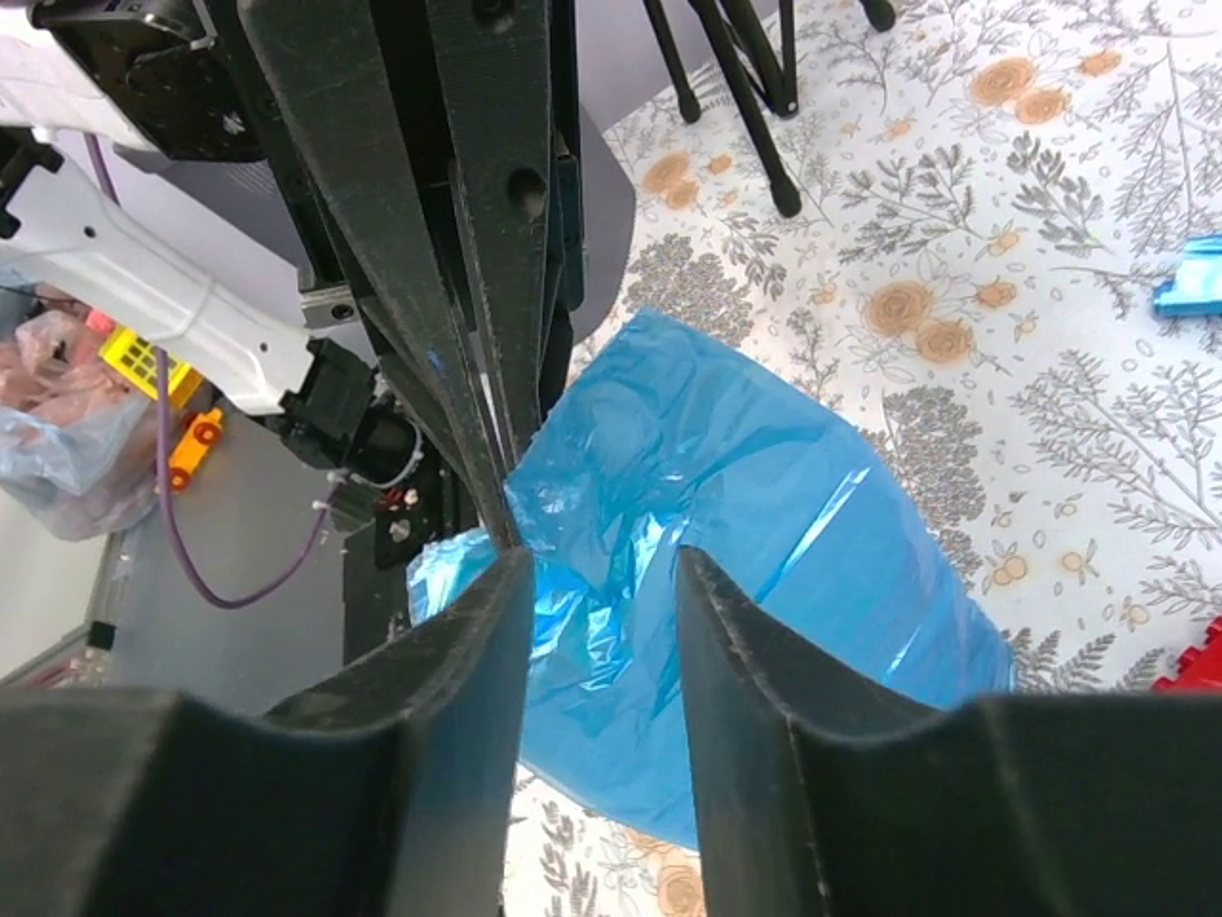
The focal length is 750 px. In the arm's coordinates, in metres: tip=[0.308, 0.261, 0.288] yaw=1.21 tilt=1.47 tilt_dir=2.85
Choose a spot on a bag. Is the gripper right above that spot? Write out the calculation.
Bag: pixel (676, 444)
Going straight down, the gripper lands at: (616, 571)
Gap right in the picture ≈ 0.016 m
Gap up in the picture ≈ 0.024 m
Picture right, in the arm's axes = (cos(yaw), sin(yaw)) = (cos(1.21), sin(1.21)) = (0.353, 0.936)
Picture up, in the arm's axes = (-sin(yaw), cos(yaw)) = (-0.936, 0.353)
Move = gap right × picture right + gap up × picture up = 0.016 × (0.353, 0.936) + 0.024 × (-0.936, 0.353) = (-0.017, 0.023) m
Goal = tip + move = (0.308, 0.261) + (-0.017, 0.023) = (0.291, 0.284) m
Distance to move = √((-0.017)² + 0.023²) = 0.029 m
Lined up (within 0.02 m)? 0.029 ≥ 0.02, so no
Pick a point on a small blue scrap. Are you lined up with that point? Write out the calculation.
Small blue scrap: pixel (1190, 295)
Going straight down, the gripper lands at: (616, 571)
Gap right in the picture ≈ 0.176 m
Gap up in the picture ≈ 0.198 m
Picture right, in the arm's axes = (cos(yaw), sin(yaw)) = (cos(1.21), sin(1.21)) = (0.353, 0.936)
Picture up, in the arm's axes = (-sin(yaw), cos(yaw)) = (-0.936, 0.353)
Move = gap right × picture right + gap up × picture up = 0.176 × (0.353, 0.936) + 0.198 × (-0.936, 0.353) = (-0.123, 0.235) m
Goal = tip + move = (0.308, 0.261) + (-0.123, 0.235) = (0.185, 0.496) m
Distance to move = √((-0.123)² + 0.235²) = 0.265 m
Lined up (within 0.02 m)? 0.265 ≥ 0.02, so no
